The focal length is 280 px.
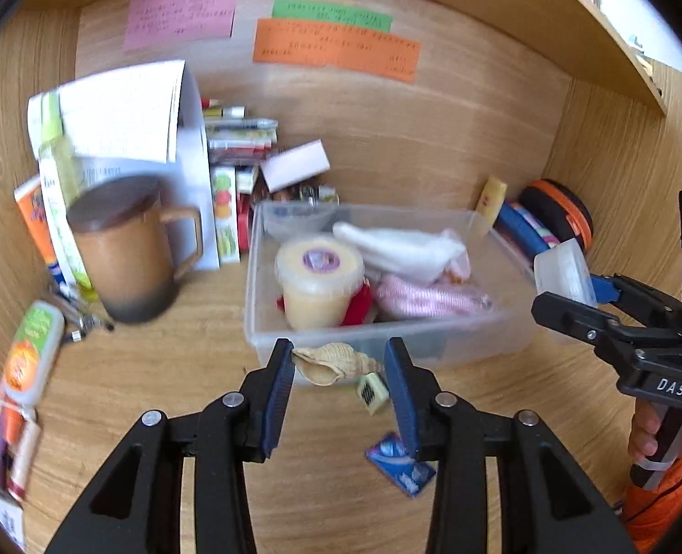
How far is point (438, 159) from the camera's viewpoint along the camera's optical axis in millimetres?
388

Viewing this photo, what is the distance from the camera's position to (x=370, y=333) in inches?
6.25

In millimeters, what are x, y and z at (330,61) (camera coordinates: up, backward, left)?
(262, -271, 13)

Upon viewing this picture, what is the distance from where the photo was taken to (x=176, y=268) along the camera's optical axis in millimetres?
244

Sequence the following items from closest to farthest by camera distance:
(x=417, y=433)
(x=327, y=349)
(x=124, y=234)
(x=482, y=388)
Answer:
1. (x=417, y=433)
2. (x=327, y=349)
3. (x=124, y=234)
4. (x=482, y=388)

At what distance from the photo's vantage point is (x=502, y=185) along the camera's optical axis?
377 mm

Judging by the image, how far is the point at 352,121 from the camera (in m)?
0.33

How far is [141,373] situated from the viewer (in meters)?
0.18

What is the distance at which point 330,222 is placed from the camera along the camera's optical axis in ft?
0.95

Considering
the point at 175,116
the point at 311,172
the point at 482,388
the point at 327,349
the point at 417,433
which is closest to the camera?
the point at 417,433

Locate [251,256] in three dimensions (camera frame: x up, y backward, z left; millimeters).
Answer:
(15, -197, 65)

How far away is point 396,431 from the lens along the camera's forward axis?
7.20 inches

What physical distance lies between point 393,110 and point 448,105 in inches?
3.44

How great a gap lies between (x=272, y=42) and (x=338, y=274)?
0.29m

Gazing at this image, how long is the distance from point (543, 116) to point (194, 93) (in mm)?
533

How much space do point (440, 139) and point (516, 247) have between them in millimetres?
212

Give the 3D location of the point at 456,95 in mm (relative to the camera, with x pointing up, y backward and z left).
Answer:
(262, -321, -167)

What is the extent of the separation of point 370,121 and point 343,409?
339 mm

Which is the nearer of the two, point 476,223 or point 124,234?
point 124,234

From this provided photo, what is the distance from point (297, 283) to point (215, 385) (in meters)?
0.10

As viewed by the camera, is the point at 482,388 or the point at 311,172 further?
the point at 311,172

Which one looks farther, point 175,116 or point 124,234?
point 124,234

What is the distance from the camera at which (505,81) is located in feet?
1.00
